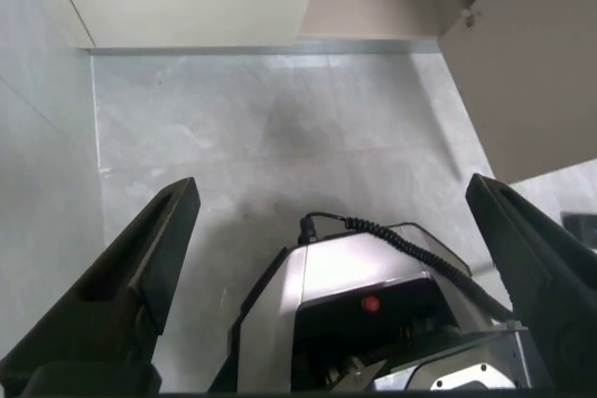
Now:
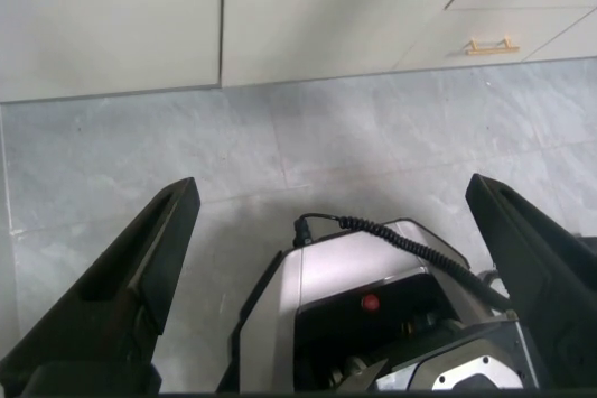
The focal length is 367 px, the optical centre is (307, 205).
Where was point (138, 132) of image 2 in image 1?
[212, 89]
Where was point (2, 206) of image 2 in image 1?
[94, 146]
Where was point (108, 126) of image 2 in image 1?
[185, 81]
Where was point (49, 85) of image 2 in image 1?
[155, 31]
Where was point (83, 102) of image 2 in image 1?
[165, 58]
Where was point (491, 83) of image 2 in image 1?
hidden
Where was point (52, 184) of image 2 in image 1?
[135, 130]
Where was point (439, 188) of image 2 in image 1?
[482, 162]
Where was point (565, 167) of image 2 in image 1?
out of view
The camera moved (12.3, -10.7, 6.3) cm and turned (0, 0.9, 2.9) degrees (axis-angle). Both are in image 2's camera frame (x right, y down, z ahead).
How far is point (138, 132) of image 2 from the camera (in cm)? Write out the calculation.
Match in image 1: (212, 89)
Lens distortion: small
Corrected for the turn = (212, 89) rotated by (0, -0.9, -2.9) degrees = (200, 94)
Parallax in x = 200 − 138 = 62 px
Pixels from centre = 200 − 307 = -107 px
Depth = (focal length × move right − pixels from centre × move ahead) / parallax = (367 × 12.3 − (-107) × 6.3) / 62 = (4514.1 − (-674.1)) / 62 = 5188.2 / 62 = 83.7 cm
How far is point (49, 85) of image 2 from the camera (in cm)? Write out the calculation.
Match in image 1: (155, 31)
Lens distortion: small
Corrected for the turn = (155, 31) rotated by (0, -0.9, -2.9) degrees = (140, 38)
Parallax in x = 140 − 49 = 91 px
Pixels from centre = 140 − 307 = -167 px
Depth = (focal length × move right − pixels from centre × move ahead) / parallax = (367 × 12.3 − (-167) × 6.3) / 91 = (4514.1 − (-1052.1)) / 91 = 5566.2 / 91 = 61.2 cm
